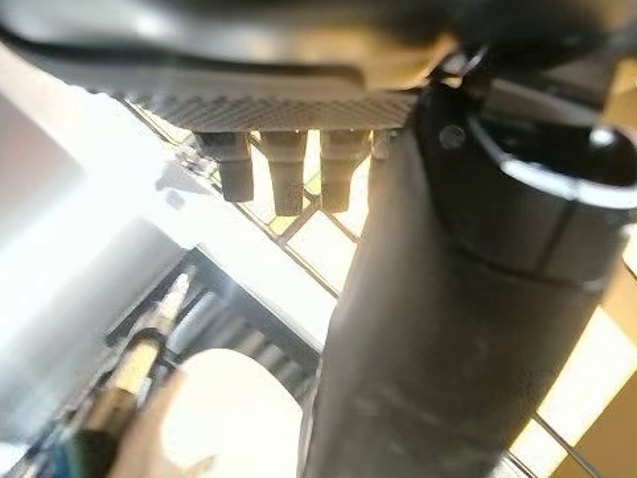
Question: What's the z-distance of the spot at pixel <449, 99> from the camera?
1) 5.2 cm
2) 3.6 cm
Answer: 1

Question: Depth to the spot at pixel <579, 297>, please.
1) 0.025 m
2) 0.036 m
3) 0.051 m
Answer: 3

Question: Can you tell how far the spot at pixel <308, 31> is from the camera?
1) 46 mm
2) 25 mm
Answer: 1

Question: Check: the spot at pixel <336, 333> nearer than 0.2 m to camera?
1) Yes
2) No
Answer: 1

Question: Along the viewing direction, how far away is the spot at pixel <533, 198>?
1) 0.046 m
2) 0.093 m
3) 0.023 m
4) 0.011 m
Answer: 1

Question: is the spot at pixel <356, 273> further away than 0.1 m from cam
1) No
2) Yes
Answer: 1

